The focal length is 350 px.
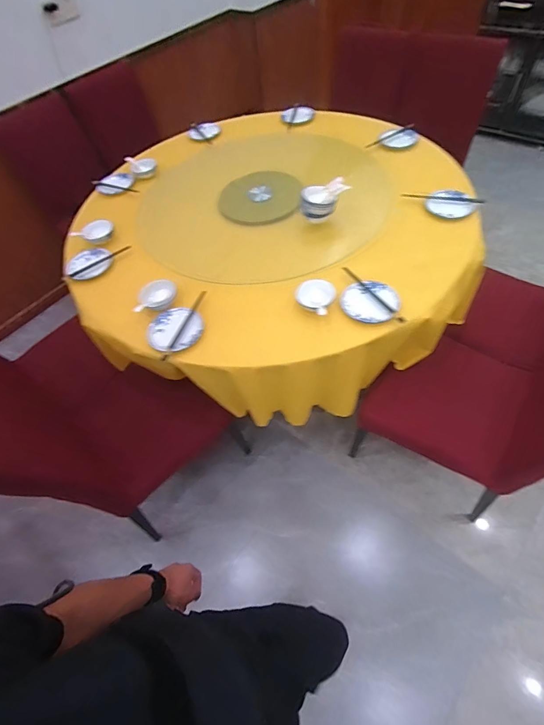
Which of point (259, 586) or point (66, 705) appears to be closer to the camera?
point (66, 705)

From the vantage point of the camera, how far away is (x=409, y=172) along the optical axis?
143.6cm

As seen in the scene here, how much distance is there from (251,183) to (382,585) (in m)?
1.567

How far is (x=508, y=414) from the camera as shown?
1071 millimetres

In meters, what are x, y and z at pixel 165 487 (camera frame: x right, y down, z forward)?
(-0.446, 0.527, 1.468)

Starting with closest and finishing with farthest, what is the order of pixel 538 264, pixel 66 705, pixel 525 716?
pixel 66 705 < pixel 525 716 < pixel 538 264

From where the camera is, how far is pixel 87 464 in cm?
106.3

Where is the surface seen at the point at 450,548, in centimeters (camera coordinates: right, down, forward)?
(66.1, 68.8, 128.7)

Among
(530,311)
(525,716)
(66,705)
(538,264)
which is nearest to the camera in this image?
(66,705)

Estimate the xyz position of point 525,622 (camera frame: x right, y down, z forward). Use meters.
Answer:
(0.816, 0.840, 1.122)

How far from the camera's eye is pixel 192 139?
1.641 m

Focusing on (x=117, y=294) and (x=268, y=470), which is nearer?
(x=117, y=294)

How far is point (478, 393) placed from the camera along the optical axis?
44.55 inches

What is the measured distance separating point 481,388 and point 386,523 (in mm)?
664

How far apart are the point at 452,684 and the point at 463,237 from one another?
141.5 cm

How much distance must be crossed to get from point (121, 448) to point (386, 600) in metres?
1.098

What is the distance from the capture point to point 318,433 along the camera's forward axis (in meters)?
1.535

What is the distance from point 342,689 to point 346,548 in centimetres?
42.2

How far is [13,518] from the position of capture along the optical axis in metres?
1.549

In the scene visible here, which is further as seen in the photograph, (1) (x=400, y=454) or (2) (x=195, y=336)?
(1) (x=400, y=454)

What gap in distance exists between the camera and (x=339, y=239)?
57.67 inches

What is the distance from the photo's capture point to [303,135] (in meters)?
1.618

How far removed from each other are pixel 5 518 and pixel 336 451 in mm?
1494
